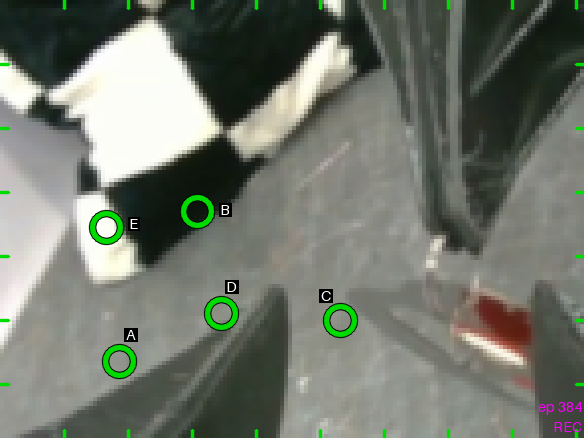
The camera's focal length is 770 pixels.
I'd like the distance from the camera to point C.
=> I'd say 24.3 inches.
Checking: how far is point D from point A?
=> It's about 4.2 inches.
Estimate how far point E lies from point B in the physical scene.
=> Just about 3.4 inches.
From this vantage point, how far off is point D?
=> Looks like 27.2 inches.
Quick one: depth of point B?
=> About 29.8 inches from the camera.
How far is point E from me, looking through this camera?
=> Its depth is about 30.0 inches.
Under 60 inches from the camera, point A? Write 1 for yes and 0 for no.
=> 1
